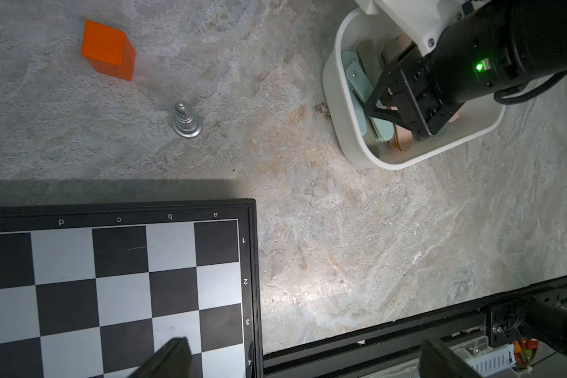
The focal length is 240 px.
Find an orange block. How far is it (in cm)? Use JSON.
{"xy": [108, 51], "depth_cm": 20.3}
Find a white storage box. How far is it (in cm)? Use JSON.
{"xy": [361, 27], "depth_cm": 26.9}
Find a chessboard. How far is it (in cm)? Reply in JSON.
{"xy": [92, 283], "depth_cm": 19.7}
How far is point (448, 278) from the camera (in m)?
0.38
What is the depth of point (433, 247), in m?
0.37
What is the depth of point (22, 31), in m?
0.21
